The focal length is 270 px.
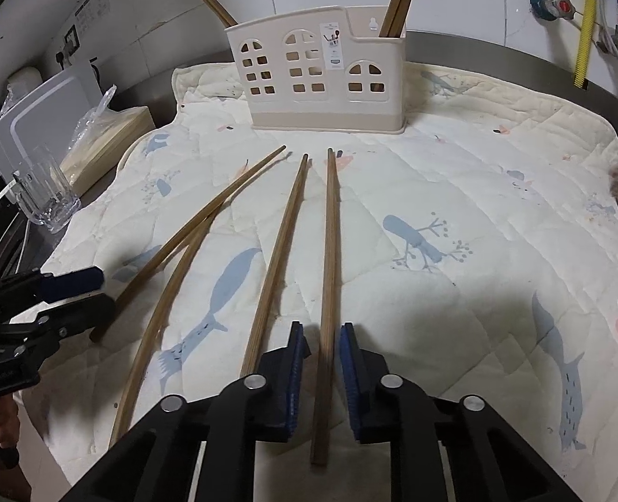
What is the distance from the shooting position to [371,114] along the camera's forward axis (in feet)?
0.831

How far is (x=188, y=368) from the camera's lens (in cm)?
12.4

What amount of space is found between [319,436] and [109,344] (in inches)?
5.83

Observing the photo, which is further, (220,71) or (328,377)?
(220,71)

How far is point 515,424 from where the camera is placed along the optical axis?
76 mm

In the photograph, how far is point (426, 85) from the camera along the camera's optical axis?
281mm

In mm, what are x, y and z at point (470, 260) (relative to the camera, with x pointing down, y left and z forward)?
(5, -95, 141)

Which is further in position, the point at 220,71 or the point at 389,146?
the point at 220,71

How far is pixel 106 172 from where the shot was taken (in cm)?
38.7

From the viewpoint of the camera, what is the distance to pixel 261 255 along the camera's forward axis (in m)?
0.170

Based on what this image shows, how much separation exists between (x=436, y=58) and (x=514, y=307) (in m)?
0.320

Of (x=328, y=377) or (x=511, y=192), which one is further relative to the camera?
(x=511, y=192)

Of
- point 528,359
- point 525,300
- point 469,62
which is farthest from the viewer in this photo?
point 469,62

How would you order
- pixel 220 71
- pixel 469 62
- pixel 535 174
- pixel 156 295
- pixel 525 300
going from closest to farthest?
pixel 525 300 → pixel 156 295 → pixel 535 174 → pixel 469 62 → pixel 220 71

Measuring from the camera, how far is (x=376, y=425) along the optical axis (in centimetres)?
6.1

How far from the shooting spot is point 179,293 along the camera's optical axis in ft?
0.524

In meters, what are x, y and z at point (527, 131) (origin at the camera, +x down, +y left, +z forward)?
(-0.158, -0.277, 0.239)

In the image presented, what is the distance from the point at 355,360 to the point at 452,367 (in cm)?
5.4

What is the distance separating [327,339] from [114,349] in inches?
5.53

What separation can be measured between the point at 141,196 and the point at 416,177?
0.282 metres

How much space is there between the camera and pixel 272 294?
14.7cm

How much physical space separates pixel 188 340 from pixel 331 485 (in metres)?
0.105

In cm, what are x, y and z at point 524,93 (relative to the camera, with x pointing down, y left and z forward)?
(-21.2, -27.6, 22.5)
